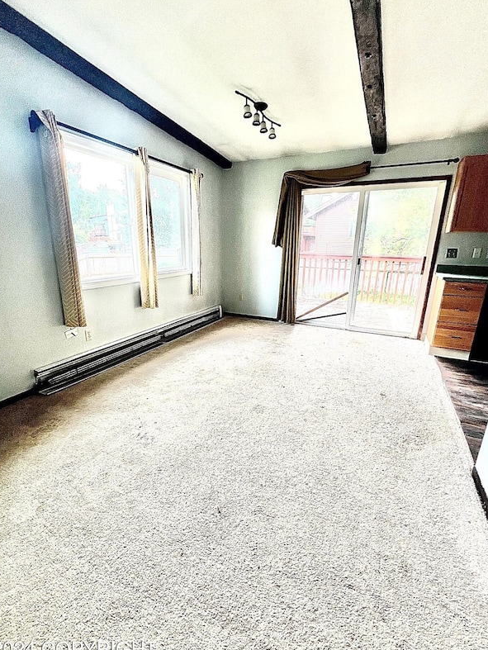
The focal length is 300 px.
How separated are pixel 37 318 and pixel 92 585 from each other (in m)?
2.02

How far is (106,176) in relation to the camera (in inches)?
117

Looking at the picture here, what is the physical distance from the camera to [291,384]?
8.81 feet

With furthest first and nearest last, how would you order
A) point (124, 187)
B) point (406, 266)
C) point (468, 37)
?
point (406, 266)
point (124, 187)
point (468, 37)

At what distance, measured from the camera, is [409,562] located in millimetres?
1183

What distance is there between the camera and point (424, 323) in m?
3.91

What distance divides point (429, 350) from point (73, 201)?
3942 mm

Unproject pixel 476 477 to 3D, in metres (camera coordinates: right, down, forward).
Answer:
(1.23, 0.81, 1.61)

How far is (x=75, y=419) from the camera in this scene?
211cm

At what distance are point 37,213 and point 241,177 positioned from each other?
3.14m

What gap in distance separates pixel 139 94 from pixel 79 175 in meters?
1.04

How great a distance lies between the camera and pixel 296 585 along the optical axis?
1096mm

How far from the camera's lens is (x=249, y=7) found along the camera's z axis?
76.2 inches

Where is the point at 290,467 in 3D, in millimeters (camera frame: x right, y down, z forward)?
(260, 810, 1693)

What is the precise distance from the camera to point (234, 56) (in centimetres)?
239

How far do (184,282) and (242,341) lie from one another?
1.18 m

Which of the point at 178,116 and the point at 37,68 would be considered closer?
the point at 37,68

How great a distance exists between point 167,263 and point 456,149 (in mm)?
3671

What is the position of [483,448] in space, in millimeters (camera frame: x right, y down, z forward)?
(1270, 659, 1605)

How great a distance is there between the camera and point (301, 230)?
4394 millimetres

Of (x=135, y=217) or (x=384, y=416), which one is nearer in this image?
(x=384, y=416)

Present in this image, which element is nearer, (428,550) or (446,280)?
(428,550)

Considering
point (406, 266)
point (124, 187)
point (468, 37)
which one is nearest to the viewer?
point (468, 37)
